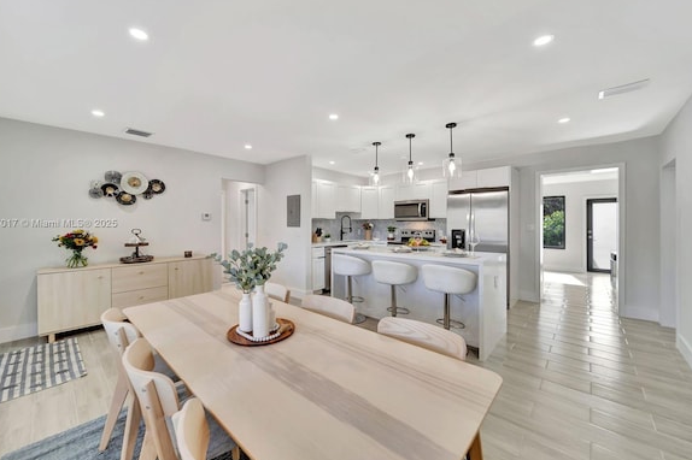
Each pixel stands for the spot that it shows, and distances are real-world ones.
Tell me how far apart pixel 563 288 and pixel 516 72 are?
5.16 metres

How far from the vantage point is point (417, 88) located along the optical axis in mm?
2375

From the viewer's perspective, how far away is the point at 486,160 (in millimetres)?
5070

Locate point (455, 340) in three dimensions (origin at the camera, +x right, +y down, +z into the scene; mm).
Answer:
(522, 524, 1331)

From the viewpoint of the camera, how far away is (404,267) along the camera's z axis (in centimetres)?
300

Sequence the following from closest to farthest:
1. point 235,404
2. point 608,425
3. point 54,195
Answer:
point 235,404, point 608,425, point 54,195

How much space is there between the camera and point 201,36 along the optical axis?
1.74 metres

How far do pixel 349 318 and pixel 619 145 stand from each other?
4.78 metres

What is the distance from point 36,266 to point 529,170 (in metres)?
7.06

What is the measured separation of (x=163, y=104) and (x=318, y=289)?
3.64m

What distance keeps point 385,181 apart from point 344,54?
15.4ft

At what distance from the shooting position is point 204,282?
4284 mm

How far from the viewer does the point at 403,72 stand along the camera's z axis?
2.13 m

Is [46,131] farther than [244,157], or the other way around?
[244,157]

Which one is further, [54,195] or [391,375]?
[54,195]

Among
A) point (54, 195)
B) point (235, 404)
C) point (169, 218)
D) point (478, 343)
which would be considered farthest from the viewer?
point (169, 218)

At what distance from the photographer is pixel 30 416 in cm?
197

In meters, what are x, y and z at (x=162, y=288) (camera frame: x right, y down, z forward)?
(-2.52, 0.79, 3.85)

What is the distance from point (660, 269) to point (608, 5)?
12.9 ft

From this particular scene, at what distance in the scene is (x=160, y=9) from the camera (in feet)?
4.96

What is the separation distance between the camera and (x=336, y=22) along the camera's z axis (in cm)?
160

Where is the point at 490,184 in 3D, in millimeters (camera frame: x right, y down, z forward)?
(2414, -765, 4596)

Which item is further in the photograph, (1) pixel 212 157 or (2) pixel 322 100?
(1) pixel 212 157
